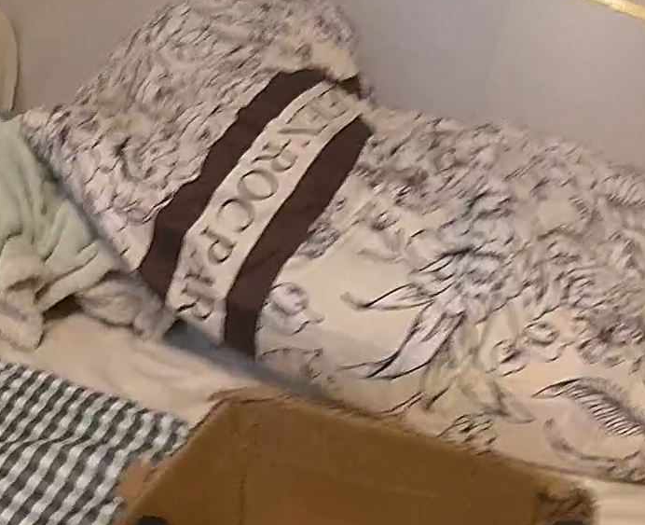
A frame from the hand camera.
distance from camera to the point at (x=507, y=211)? 60.2 cm
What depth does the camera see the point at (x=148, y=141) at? 61.2 cm
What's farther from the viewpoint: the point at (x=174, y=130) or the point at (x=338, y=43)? the point at (x=338, y=43)
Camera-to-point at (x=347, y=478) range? 33.6 cm
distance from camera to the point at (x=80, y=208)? 61.8 cm
